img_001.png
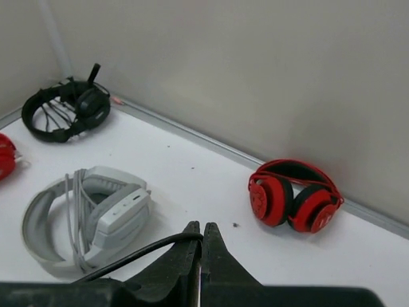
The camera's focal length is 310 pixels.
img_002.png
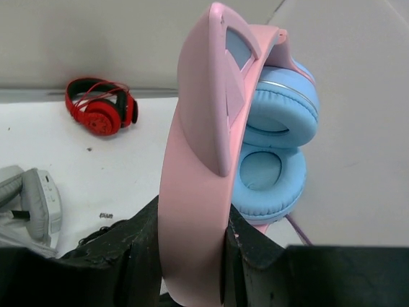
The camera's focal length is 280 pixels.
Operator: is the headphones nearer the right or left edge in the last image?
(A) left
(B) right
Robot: A
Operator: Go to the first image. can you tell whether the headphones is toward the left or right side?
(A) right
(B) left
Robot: A
